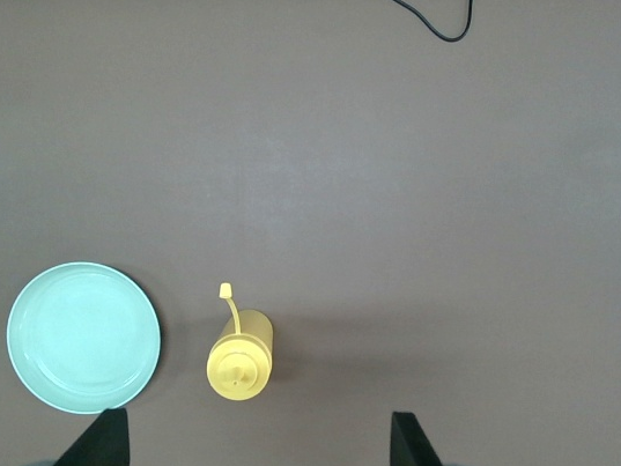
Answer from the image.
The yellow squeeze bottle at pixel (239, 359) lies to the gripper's left.
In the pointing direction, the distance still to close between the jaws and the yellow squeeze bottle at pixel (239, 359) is 25.5 cm.
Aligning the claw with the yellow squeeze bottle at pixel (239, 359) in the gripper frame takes 3.7 cm to the left and 6.4 cm down.
